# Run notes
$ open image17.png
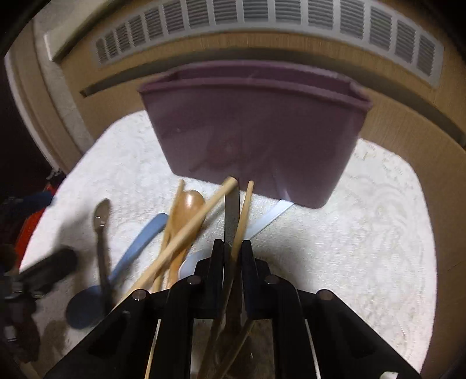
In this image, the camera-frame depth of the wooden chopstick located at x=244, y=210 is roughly 14.9 cm.
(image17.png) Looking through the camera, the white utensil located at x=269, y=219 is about 15.2 cm away.
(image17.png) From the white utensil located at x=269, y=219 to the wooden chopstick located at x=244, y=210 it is 2.4 cm.
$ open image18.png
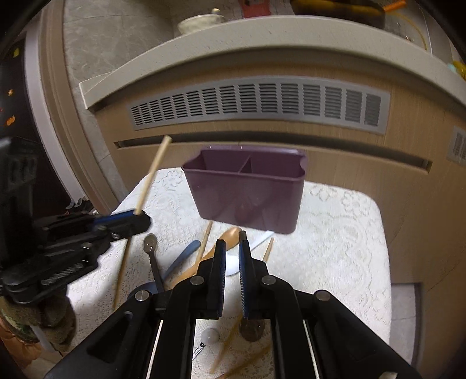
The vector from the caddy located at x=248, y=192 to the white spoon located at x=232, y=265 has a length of 10.8 cm.
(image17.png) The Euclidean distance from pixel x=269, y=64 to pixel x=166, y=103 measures 10.0 cm.
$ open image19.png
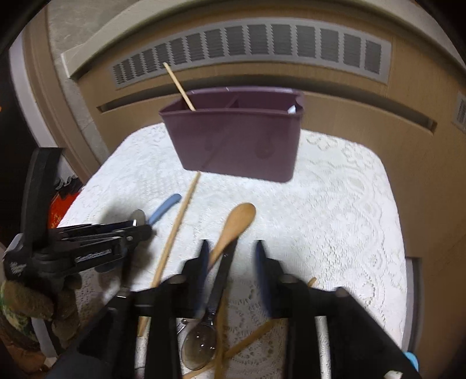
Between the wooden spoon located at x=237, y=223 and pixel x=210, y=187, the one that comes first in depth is the wooden spoon located at x=237, y=223.
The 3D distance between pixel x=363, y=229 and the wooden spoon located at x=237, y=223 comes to 15.7 cm.
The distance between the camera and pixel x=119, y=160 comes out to 34.7 cm.
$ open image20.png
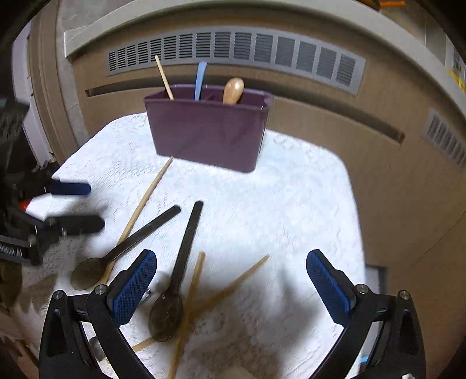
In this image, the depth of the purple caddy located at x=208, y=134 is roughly 23.7 cm.
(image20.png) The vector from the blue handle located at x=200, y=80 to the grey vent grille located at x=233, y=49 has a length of 9.1 cm.
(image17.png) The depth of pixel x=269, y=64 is 13.0 cm.
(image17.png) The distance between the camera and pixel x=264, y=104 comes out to 9.4 cm.
